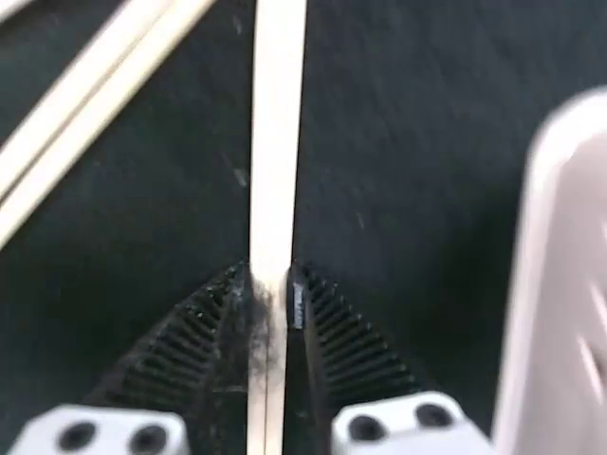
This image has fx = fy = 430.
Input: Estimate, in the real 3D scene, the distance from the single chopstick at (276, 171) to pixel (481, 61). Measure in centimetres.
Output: The Euclidean distance from the single chopstick at (276, 171) to pixel (481, 61) measures 6.0 cm.
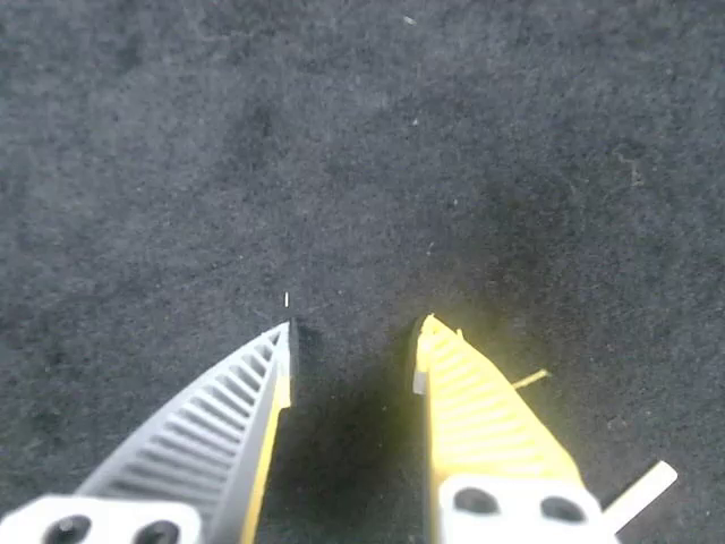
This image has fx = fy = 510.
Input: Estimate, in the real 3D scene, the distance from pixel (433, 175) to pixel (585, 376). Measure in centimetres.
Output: The Euclidean distance from pixel (433, 175) to pixel (585, 376) measures 7.0 cm.
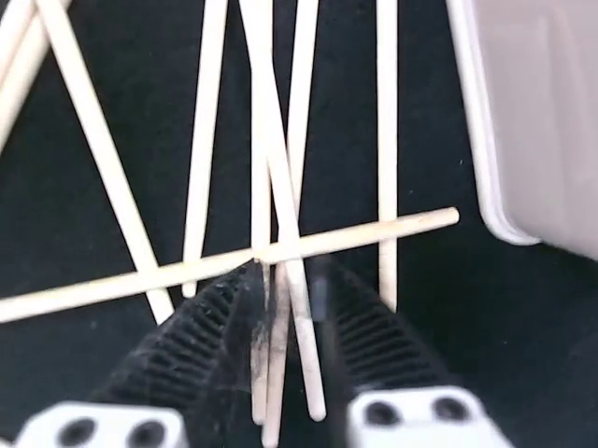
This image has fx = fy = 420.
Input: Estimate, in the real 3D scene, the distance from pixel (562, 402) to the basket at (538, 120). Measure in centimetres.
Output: The Euclidean distance from pixel (562, 402) to the basket at (538, 120) measures 11.3 cm.
